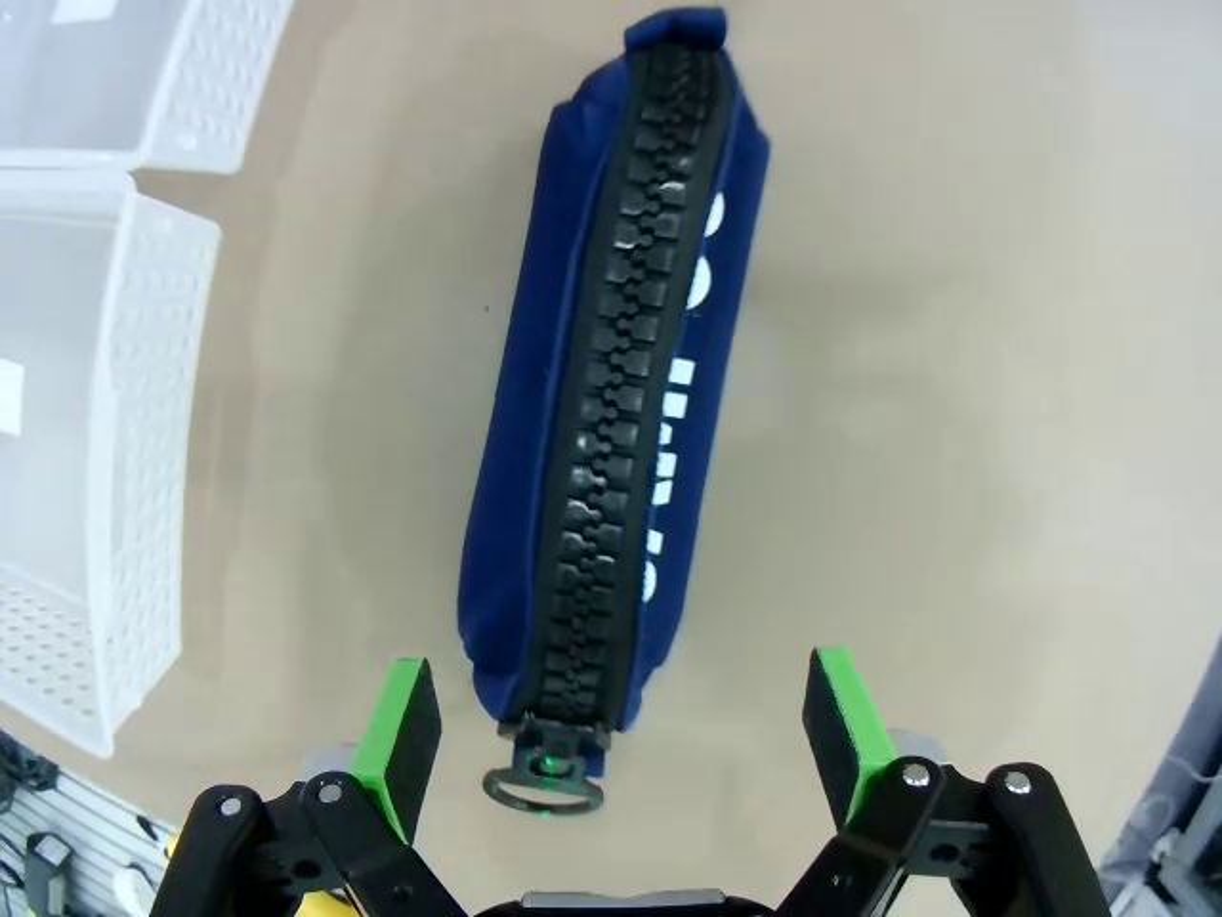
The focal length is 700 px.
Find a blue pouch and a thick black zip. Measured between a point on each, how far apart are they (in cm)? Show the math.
Blue pouch: at (579, 545), depth ≈ 16.0 cm
Thick black zip: at (659, 180), depth ≈ 14.7 cm
Offset in the image plane ≈ 8.4 cm
Depth offset = 16.0 - 14.7 = 1.3 cm
Distance = √(offset in the image plane² + depth offset²) = √(8.4² + 1.3²) = 8.5 cm
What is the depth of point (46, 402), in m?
0.247
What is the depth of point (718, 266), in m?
0.224
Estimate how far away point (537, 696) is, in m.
0.175
